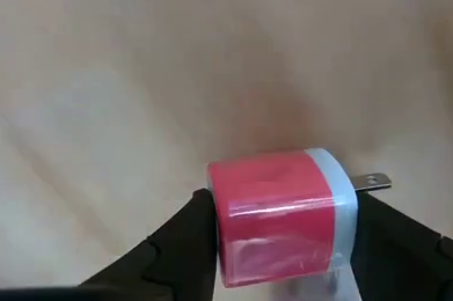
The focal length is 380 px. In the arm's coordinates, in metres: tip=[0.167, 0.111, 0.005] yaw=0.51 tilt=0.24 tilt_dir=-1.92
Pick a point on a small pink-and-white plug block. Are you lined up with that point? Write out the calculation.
Small pink-and-white plug block: pixel (282, 217)
Spot straight below the gripper: (291, 211)
Gap right in the image: about -0.001 m
Gap up in the image: about 0.012 m
Image right, in the arm's axes = (cos(yaw), sin(yaw)) = (cos(0.51), sin(0.51)) = (0.873, 0.488)
Image up, in the arm's axes = (-sin(yaw), cos(yaw)) = (-0.488, 0.873)
Move = gap right * image right + gap up * image up = -0.001 * (0.873, 0.488) + 0.012 * (-0.488, 0.873) = (-0.007, 0.010) m
New position = tip + move = (0.167, 0.111) + (-0.007, 0.010) = (0.160, 0.121) m
Distance to move = sqrt((-0.007)^2 + 0.010^2) = 0.012 m
Lined up (within 0.02 m)? 0.012 < 0.02, so yes
